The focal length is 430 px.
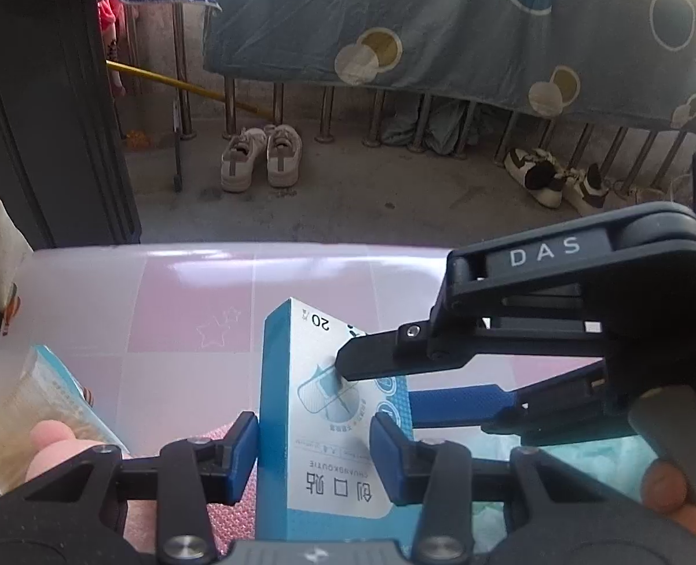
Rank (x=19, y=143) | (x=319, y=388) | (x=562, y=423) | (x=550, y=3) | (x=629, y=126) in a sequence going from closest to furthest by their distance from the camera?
1. (x=319, y=388)
2. (x=562, y=423)
3. (x=19, y=143)
4. (x=550, y=3)
5. (x=629, y=126)

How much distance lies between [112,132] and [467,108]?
1.040 meters

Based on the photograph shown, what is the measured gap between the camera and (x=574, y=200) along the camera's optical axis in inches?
49.95

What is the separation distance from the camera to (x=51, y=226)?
451mm

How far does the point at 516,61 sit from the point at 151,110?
3.587ft

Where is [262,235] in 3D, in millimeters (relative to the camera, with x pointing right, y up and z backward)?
(-202, 114, -1008)

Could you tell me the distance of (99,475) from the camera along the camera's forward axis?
7.3 cm

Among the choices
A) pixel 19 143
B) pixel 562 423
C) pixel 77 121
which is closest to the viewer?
pixel 562 423

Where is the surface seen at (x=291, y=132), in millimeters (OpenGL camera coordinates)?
(-161, 447, -1221)

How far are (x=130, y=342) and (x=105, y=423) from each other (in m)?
0.067

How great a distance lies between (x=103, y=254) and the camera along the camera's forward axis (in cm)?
34.9

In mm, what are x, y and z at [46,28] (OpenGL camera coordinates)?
(-348, 319, -354)

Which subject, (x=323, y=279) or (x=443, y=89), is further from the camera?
(x=443, y=89)

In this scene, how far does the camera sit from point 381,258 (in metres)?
0.380

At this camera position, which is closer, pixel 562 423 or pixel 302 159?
pixel 562 423

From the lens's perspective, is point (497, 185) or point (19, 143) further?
point (497, 185)

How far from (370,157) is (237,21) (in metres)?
0.572

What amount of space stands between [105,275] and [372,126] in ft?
3.685

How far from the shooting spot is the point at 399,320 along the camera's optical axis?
0.337m

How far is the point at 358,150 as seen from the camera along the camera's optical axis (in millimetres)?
1308

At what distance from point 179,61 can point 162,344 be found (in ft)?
3.694

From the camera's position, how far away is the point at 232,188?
1.092 meters

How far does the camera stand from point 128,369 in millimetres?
280
